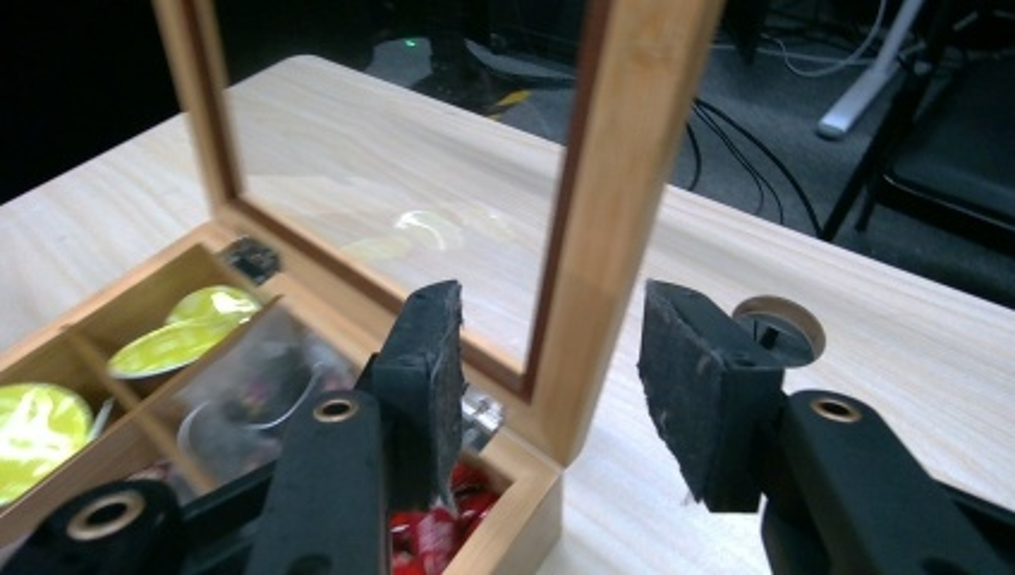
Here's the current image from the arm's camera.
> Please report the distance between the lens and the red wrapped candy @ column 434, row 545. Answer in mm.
178 mm
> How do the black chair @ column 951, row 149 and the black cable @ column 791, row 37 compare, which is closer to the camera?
The black chair
